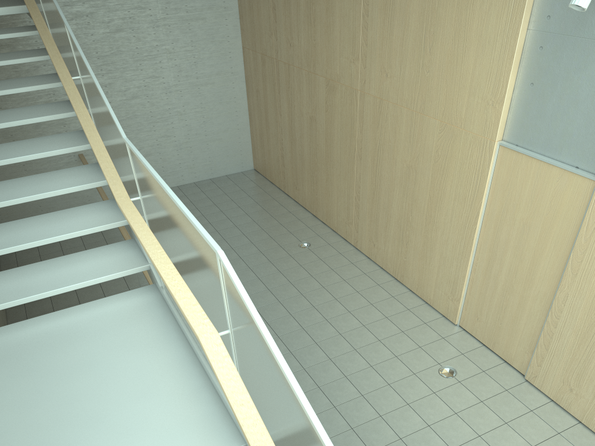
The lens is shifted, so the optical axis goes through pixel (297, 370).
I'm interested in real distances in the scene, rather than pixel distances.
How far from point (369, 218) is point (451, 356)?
2372 mm

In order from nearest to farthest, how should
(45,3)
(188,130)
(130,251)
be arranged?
(130,251), (45,3), (188,130)

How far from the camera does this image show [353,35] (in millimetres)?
5641

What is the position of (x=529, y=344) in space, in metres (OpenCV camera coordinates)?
(2.29, -0.26, 4.87)

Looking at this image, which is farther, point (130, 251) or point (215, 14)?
point (215, 14)

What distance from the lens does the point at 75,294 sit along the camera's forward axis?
21.6ft

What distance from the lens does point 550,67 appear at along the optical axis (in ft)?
12.4

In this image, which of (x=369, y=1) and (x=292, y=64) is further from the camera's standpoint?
(x=292, y=64)

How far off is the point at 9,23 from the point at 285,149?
4.17m

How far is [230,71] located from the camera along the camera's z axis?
8471 mm

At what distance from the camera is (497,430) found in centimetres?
457

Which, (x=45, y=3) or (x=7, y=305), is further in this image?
(x=45, y=3)

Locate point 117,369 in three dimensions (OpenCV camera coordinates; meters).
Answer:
(-1.10, -0.01, 3.01)

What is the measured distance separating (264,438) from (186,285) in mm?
872

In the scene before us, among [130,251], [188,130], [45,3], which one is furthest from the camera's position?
[188,130]

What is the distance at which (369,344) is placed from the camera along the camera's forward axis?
5559 mm

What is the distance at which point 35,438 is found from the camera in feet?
8.57

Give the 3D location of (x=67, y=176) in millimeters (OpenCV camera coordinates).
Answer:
(-1941, -1639, 4170)

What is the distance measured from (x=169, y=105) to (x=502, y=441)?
758 cm

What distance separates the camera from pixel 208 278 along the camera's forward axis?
2.14 metres

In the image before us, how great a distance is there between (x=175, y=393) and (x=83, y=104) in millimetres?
2211

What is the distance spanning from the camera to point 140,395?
2.83m

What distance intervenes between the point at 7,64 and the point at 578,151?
17.4ft
